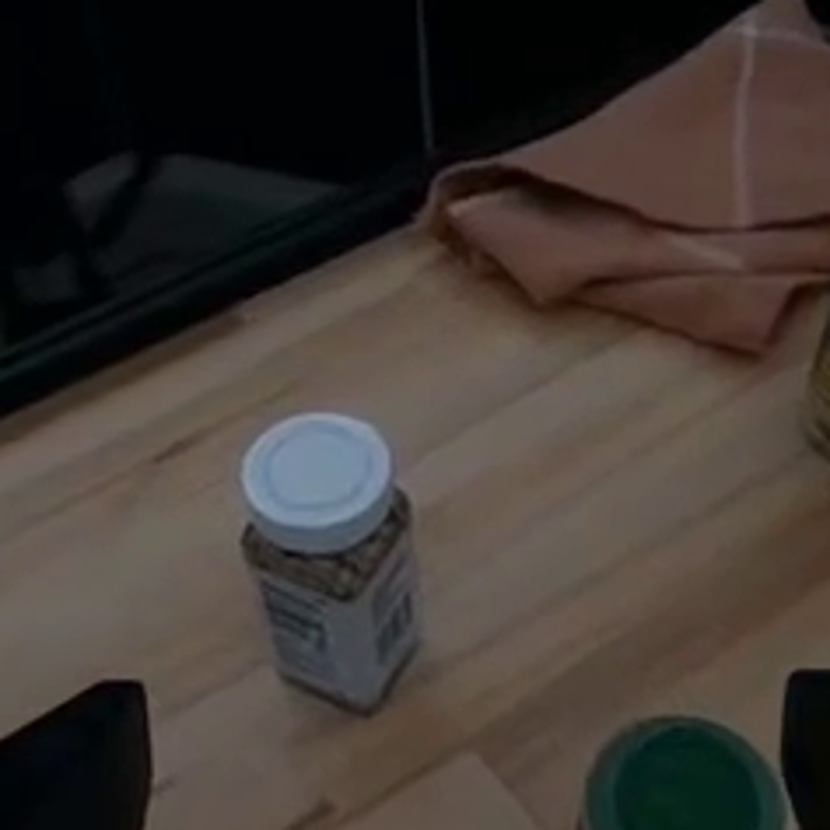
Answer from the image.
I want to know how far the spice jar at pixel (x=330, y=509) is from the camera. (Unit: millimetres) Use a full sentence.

The distance from the camera to the spice jar at pixel (x=330, y=509) is 325 mm.

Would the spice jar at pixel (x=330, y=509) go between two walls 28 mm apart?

No.

